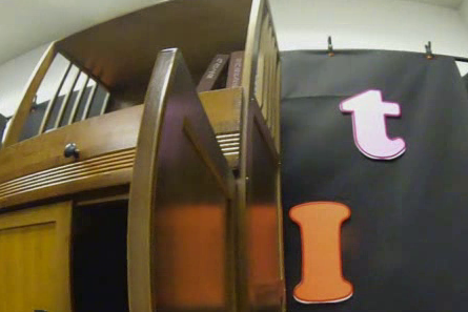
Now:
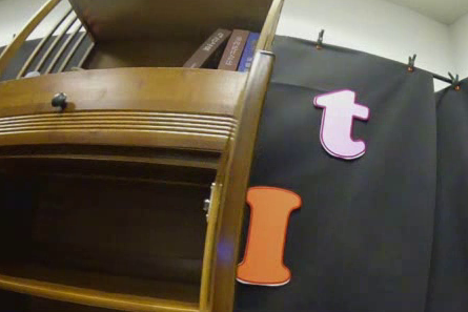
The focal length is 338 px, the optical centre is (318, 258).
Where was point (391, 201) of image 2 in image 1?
[445, 194]
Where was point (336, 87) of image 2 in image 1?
[359, 89]
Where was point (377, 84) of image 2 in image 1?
[400, 78]
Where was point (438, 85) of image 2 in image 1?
[463, 67]
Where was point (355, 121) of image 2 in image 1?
[388, 119]
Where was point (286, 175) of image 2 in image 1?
[329, 187]
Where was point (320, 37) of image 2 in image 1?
[329, 44]
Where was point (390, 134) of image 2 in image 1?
[427, 126]
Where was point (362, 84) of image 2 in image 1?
[385, 81]
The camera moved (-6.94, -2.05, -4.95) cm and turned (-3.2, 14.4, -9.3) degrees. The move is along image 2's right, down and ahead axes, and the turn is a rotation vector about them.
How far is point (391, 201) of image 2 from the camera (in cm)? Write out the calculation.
In image 1: (445, 194)
Lens distortion: too large to triangulate
Depth ≈ 111.6 cm
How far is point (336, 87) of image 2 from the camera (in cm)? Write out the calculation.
In image 1: (359, 89)
Lens distortion: too large to triangulate
Depth ≈ 108.8 cm
